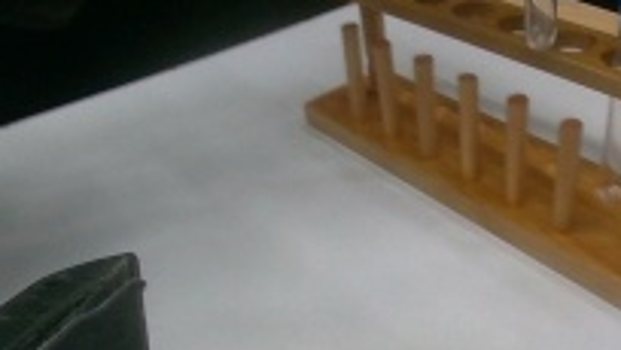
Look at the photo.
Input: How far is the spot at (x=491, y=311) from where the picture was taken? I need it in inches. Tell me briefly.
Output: The depth is 11.1 inches.
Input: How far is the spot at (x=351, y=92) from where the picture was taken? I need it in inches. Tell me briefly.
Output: The depth is 15.6 inches.
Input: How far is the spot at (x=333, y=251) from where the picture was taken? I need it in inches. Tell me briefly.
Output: The depth is 13.1 inches.
